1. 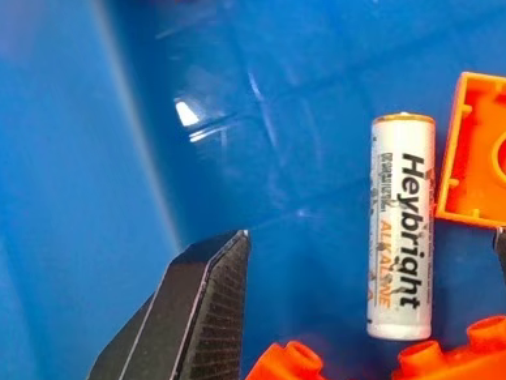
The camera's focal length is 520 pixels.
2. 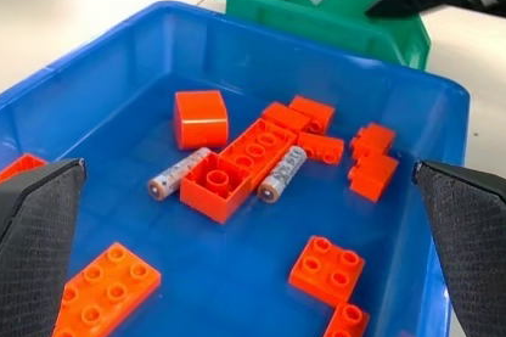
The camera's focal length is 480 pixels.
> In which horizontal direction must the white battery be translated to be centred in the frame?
Right
